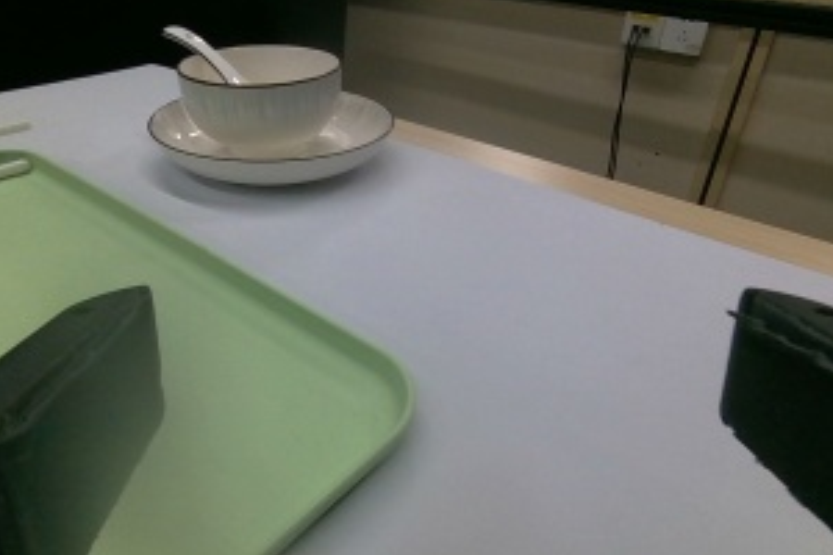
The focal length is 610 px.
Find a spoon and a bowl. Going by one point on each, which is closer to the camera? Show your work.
Spoon: pixel (184, 37), depth ≈ 44.3 cm
Bowl: pixel (265, 115), depth ≈ 39.1 cm
Compare the depths: 39.1 < 44.3
Closer: bowl
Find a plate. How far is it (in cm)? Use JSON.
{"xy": [306, 159], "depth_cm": 38.9}
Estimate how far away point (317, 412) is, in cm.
23.4
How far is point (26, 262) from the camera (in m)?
0.32
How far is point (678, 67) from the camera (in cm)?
138.1
